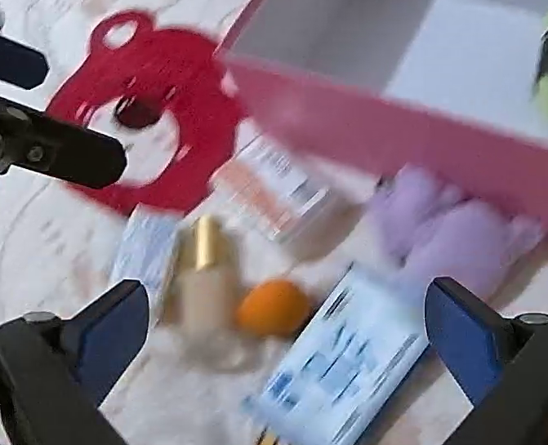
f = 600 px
the depth at point 55,165? Roughly is fine. 0.19 metres
Point 139,135 vs point 546,233: how much deeper into the scene is the first? Roughly is fine. 0.16 metres
how far away is point 456,156 from the camera in this shot
Roughly is fine. 0.36 metres
Quick one: depth of point 189,330? Roughly is fine. 0.41 metres
please estimate depth for point 516,116
Roughly is fine. 0.43 metres
Guess how far point 257,330 is from the lens. Roughly is fine. 0.41 metres
If you stretched a string from point 546,233 straight to point 55,165, how long would it be? Roughly is fine. 0.32 metres
